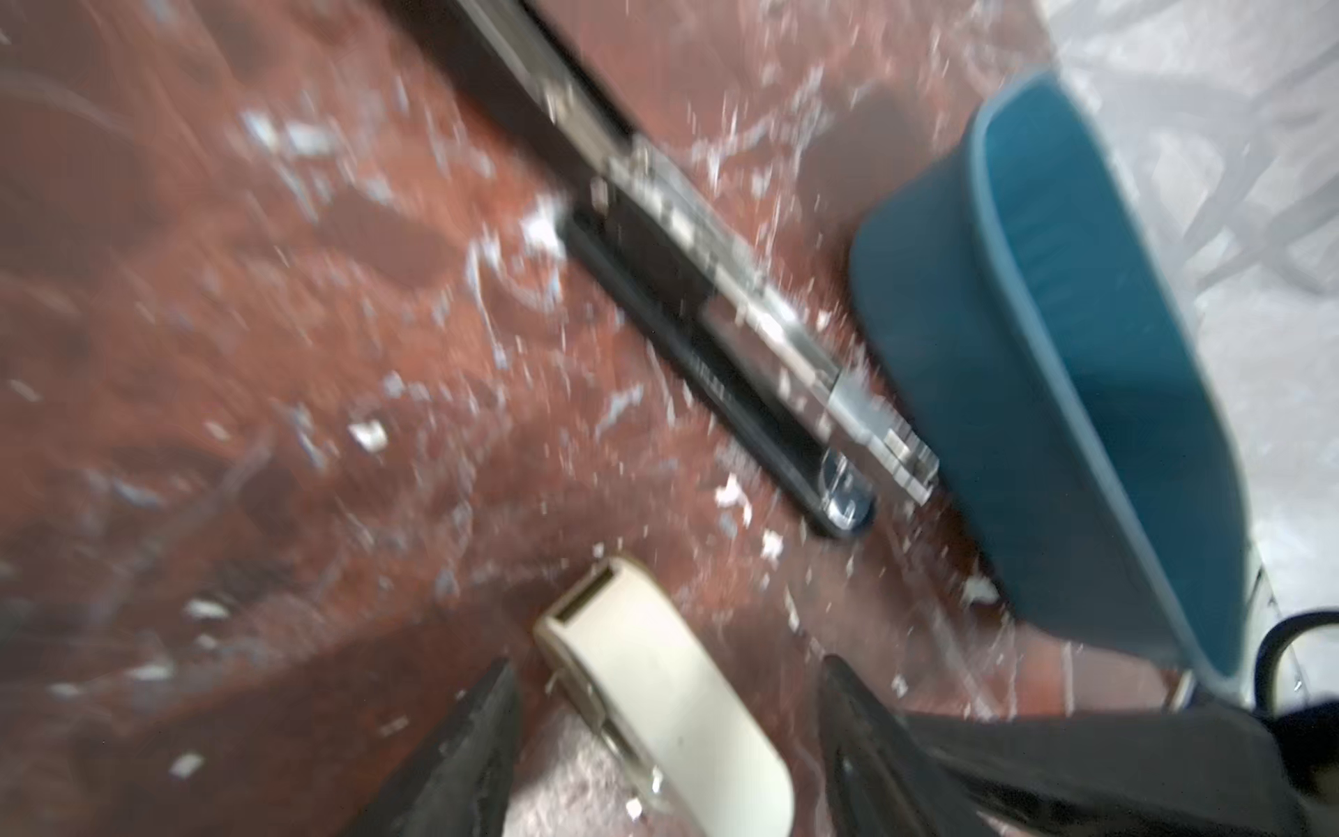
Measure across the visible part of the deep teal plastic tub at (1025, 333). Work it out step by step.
Physical size: about 20.0 cm
Edges: (944, 159), (1183, 666)
Apparent size = sqrt((1183 - 944)^2 + (666 - 159)^2) = 561 px
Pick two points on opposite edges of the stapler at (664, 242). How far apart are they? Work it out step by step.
Physical size: about 4.0 cm
Edges: (608, 293), (707, 204)
Apparent size = sqrt((707 - 608)^2 + (293 - 204)^2) = 133 px
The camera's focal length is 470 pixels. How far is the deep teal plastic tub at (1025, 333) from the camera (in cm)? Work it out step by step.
Depth = focal length * physical size / apparent size = 470 * 20.0 / 561 = 16.8 cm
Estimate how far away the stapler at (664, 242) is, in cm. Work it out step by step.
Depth = focal length * physical size / apparent size = 470 * 4.0 / 133 = 14.1 cm
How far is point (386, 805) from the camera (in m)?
0.06
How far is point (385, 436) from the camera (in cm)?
11.4
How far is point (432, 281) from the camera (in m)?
0.13
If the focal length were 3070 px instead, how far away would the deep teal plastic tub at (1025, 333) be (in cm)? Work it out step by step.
Depth = focal length * physical size / apparent size = 3070 * 20.0 / 561 = 109.4 cm
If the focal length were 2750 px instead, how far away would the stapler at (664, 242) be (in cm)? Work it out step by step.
Depth = focal length * physical size / apparent size = 2750 * 4.0 / 133 = 82.7 cm
